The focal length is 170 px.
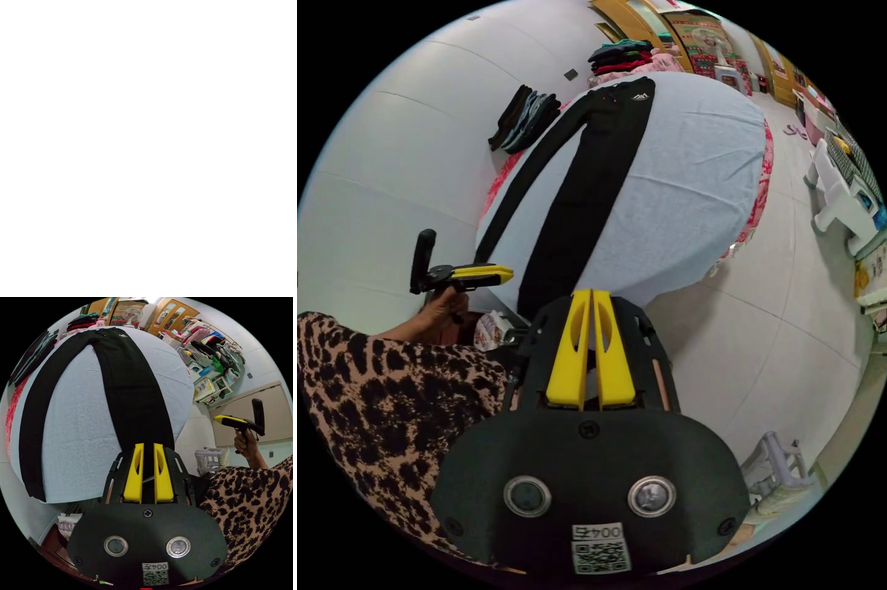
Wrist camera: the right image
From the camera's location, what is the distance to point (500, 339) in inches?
31.35

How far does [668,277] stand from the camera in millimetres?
255

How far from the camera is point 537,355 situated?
73 mm

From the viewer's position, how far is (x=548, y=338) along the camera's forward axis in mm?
82

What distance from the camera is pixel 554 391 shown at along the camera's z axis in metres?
0.060

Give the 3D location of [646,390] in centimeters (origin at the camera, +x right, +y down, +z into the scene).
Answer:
(2.2, 3.5, 6.1)

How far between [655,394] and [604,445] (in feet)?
0.097

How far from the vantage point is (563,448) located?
0.129 feet

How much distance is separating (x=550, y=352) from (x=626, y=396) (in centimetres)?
3.8

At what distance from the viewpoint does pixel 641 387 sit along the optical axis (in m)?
0.061

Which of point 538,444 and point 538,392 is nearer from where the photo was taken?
point 538,444

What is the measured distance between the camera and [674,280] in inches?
10.27

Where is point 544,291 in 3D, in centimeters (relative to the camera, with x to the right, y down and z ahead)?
(-9.6, -1.9, 35.9)

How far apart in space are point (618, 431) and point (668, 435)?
16mm

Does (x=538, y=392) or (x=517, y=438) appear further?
(x=538, y=392)

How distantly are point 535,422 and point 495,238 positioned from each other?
63.1 centimetres

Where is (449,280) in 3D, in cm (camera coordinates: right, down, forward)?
(-22.6, -3.1, 22.1)

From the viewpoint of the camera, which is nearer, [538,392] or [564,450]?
[564,450]

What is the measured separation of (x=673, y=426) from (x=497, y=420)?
2.30 inches

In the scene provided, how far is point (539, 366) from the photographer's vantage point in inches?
2.72
